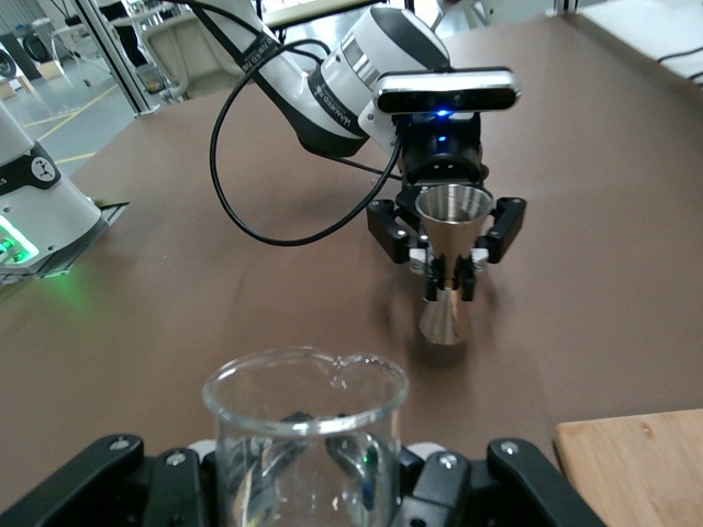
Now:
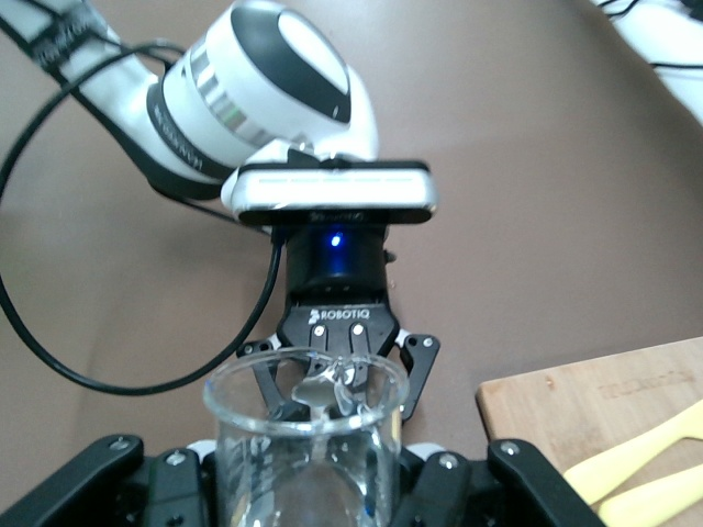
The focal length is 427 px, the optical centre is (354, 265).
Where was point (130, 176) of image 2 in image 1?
[227, 227]
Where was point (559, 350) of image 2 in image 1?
[659, 400]
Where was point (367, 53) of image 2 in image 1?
hidden
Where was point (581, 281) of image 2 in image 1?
[683, 328]
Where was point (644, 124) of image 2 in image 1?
out of view
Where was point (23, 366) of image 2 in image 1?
[110, 377]
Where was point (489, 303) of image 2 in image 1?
[570, 346]
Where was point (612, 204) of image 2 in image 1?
out of view
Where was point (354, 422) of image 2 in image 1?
moved
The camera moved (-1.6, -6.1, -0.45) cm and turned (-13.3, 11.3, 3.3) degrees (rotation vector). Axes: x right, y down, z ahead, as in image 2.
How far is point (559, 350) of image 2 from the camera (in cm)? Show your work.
Match in image 1: (659, 400)
Lens distortion: small
Corrected for the turn = (659, 400) rotated by (13.3, -11.3, -3.3) degrees = (541, 275)
Disparity in y = 275 − 350 = -75 px
Pixels from centre = 275 − 265 = 10 px
Depth = (focal length × move down − pixels from centre × move ahead) ÷ disparity = (427 × (-6.1) − 10 × (-0.45)) ÷ (-75) = (-2604.7 − (-4.5)) ÷ (-75) = -2600.2 ÷ (-75) = 34.7 cm
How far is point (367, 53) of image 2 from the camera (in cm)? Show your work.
Match in image 1: hidden, so can't triangulate
Depth ≈ 63.9 cm
